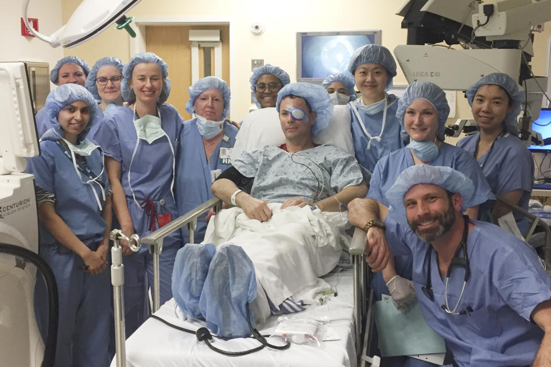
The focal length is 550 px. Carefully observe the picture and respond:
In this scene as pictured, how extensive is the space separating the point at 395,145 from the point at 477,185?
1.90 ft

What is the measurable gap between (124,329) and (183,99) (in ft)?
13.8

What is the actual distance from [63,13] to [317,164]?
153 inches

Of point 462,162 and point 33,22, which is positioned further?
point 33,22

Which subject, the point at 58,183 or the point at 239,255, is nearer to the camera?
the point at 239,255

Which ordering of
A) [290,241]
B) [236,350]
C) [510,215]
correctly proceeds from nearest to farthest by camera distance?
1. [236,350]
2. [290,241]
3. [510,215]

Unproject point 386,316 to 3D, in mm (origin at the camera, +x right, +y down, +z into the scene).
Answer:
(435, 523, 2152)

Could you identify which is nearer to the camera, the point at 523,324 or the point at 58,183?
the point at 523,324

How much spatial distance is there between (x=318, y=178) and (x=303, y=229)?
1.56ft

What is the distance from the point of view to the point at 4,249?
75.6 inches

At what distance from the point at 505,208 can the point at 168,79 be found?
1.79m

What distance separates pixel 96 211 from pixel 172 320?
0.84m

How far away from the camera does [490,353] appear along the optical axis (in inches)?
67.3

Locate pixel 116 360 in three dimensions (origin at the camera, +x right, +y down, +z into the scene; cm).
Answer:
(-45, 50, 155)

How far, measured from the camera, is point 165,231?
1.91 m

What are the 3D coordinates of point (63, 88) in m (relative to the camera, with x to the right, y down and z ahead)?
(-0.91, -0.41, 2.35)

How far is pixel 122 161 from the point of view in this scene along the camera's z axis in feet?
8.75

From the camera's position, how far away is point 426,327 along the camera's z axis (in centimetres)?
205

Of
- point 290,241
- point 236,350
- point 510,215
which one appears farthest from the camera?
point 510,215

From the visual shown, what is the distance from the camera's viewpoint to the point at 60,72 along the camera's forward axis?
3166 millimetres

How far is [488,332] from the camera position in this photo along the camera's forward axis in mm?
1733

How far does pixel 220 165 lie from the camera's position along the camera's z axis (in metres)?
2.85

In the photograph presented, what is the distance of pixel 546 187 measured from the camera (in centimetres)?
381
